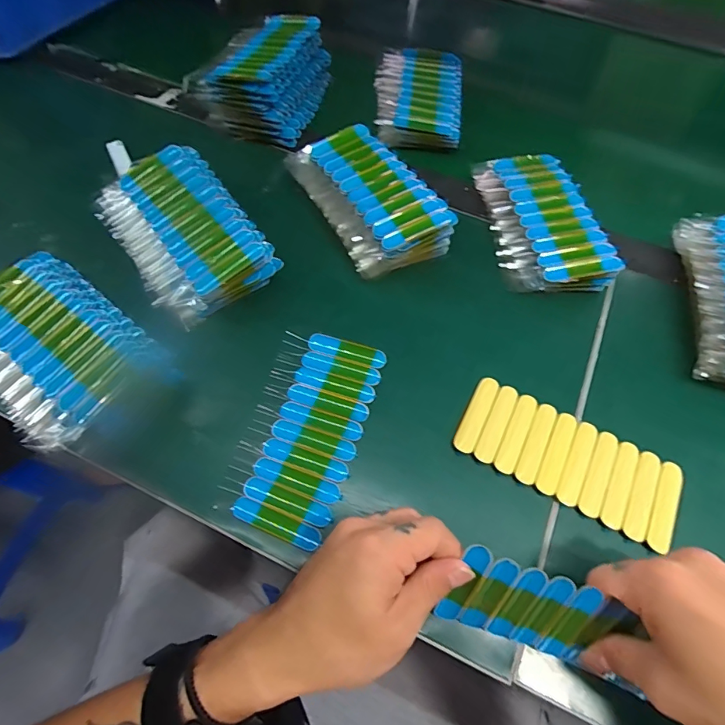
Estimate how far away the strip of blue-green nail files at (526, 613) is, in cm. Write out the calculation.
Edge pixels: (463, 558), (641, 625)
Actual size ≈ 10.7 cm
Size in the image = sqrt((641 - 463)^2 + (625 - 558)^2) = 190 px
Focal length ≈ 450 px
Depth = focal length * actual size / size in the image = 450 * 10.7 / 190 = 25.3 cm
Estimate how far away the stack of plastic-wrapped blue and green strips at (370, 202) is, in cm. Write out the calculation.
Edge pixels: (334, 133), (421, 262)
Actual size ≈ 14.3 cm
Size in the image = sqrt((421 - 334)^2 + (262 - 133)^2) = 156 px
Depth = focal length * actual size / size in the image = 450 * 14.3 / 156 = 41.2 cm
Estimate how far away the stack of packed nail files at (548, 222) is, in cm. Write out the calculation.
Edge pixels: (497, 158), (577, 291)
Actual size ≈ 14.2 cm
Size in the image = sqrt((577 - 497)^2 + (291 - 158)^2) = 155 px
Depth = focal length * actual size / size in the image = 450 * 14.2 / 155 = 41.2 cm
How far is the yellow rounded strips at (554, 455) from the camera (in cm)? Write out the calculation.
Edge pixels: (466, 408), (677, 514)
Actual size ≈ 16.9 cm
Size in the image = sqrt((677 - 466)^2 + (514 - 408)^2) = 236 px
Depth = focal length * actual size / size in the image = 450 * 16.9 / 236 = 32.2 cm
